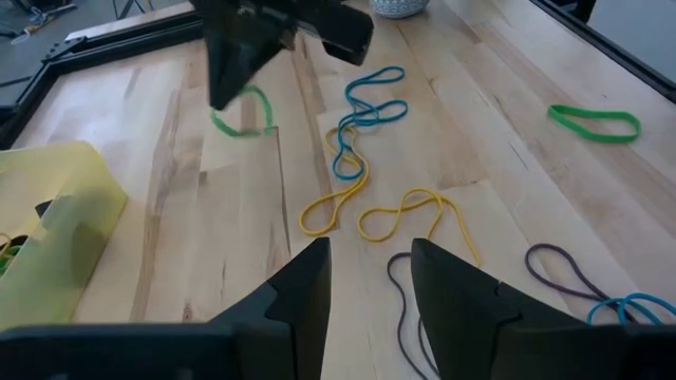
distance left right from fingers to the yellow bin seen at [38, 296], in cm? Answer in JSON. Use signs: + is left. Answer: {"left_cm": 23.2}
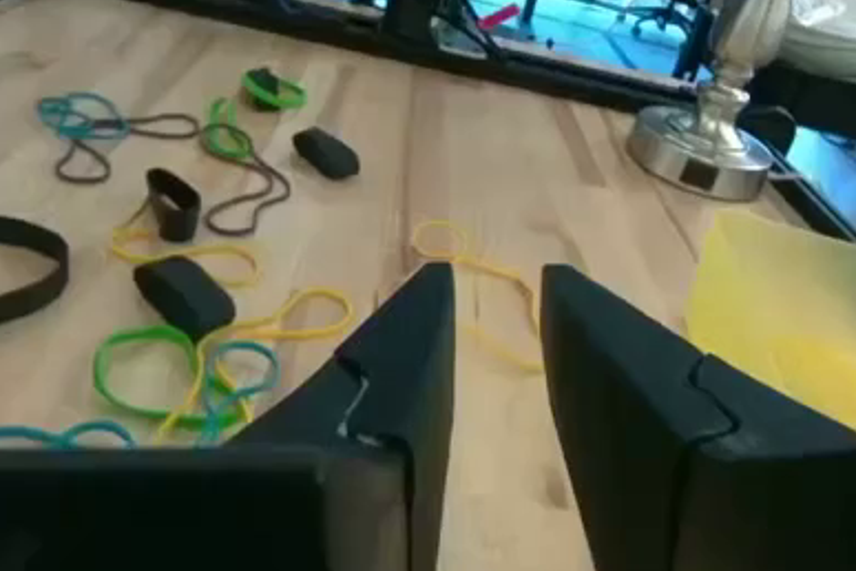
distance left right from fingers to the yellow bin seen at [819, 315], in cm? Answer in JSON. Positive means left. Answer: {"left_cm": -21.8}
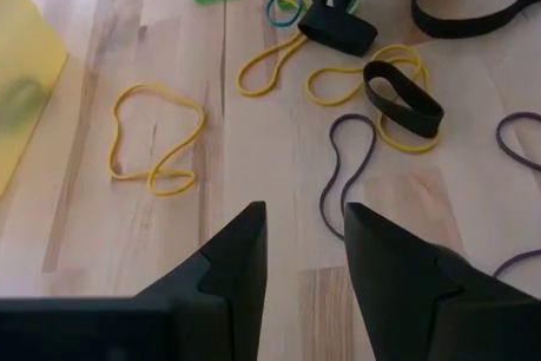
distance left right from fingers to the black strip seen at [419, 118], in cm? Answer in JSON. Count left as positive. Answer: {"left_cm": -7.2}
